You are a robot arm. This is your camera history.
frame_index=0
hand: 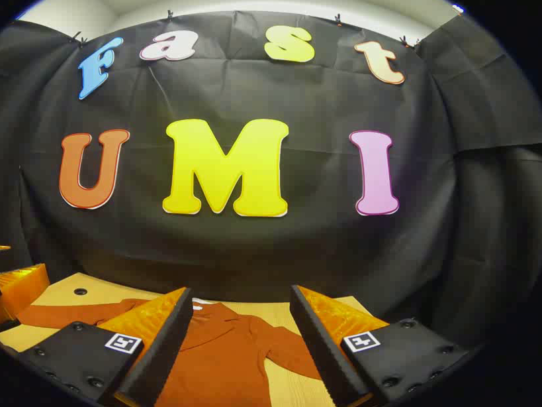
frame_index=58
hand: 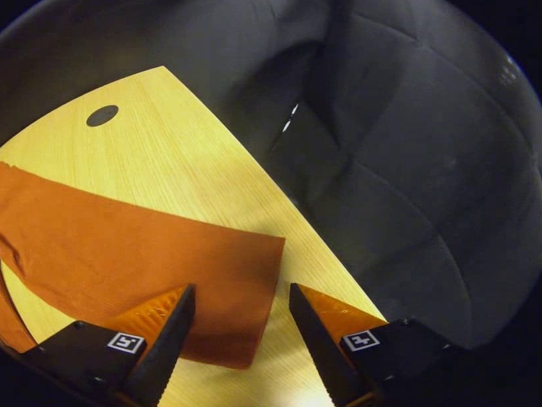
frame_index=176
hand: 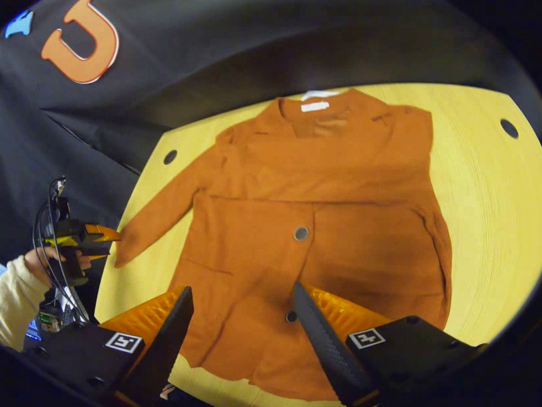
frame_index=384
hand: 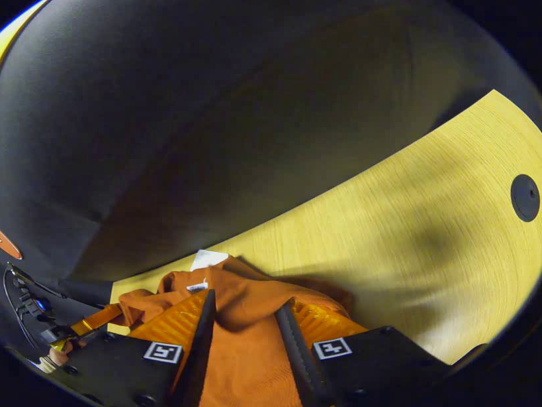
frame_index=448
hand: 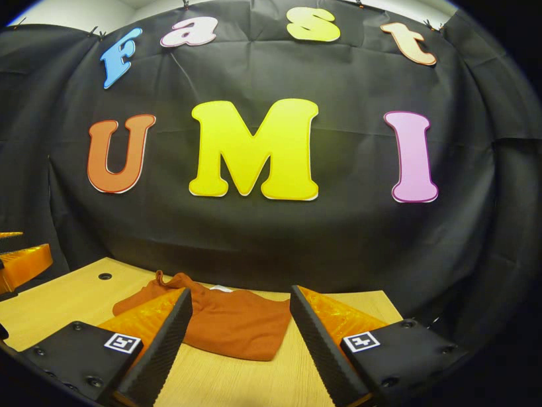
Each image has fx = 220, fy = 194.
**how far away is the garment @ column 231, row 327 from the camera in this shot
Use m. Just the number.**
0.391

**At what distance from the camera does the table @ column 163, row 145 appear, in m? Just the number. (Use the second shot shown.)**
0.192

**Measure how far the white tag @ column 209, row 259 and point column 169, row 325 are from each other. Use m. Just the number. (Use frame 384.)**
0.144

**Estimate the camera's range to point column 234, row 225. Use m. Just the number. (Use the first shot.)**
0.589

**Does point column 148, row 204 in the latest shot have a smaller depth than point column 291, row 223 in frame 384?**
Nope

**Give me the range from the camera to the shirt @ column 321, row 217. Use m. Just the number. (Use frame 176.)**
0.282

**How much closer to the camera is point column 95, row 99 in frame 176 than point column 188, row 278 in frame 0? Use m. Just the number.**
0.229

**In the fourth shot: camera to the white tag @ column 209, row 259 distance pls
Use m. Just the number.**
0.222

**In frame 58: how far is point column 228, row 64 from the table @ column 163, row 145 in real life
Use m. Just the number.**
0.384

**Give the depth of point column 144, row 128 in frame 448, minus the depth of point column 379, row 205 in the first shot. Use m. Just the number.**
-0.114

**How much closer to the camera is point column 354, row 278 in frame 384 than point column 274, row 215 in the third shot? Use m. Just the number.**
0.176

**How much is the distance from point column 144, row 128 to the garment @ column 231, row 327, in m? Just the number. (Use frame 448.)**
0.686

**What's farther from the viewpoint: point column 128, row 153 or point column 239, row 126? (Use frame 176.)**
point column 128, row 153

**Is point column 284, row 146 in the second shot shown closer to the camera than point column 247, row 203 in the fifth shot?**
Nope

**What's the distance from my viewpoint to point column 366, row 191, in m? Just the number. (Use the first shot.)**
0.661

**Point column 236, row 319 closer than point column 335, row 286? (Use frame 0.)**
Yep

